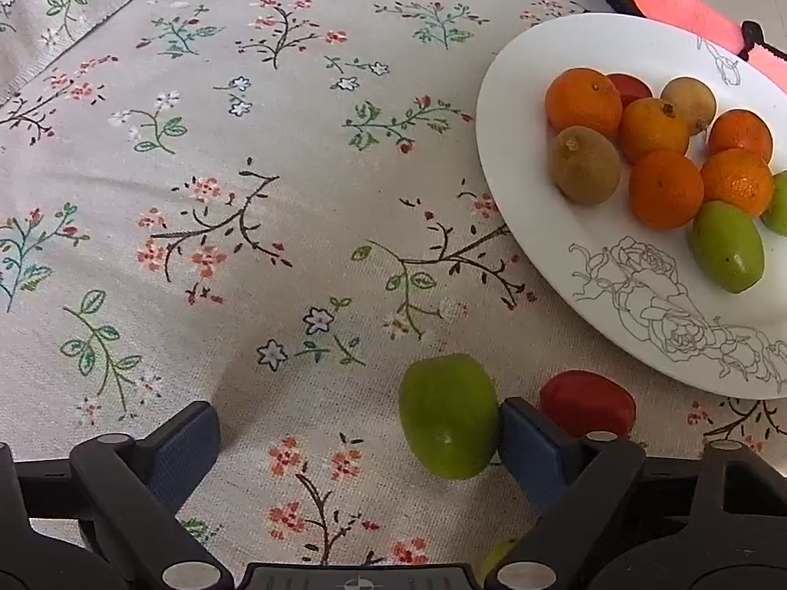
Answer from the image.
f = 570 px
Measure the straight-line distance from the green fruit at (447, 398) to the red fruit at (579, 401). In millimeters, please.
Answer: 42 millimeters.
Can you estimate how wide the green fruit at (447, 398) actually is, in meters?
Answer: 0.026 meters.
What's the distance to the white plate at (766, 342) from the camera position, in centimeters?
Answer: 17.4 centimeters.
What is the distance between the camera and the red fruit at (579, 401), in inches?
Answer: 6.1 inches.
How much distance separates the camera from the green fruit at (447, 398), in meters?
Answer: 0.146 meters.
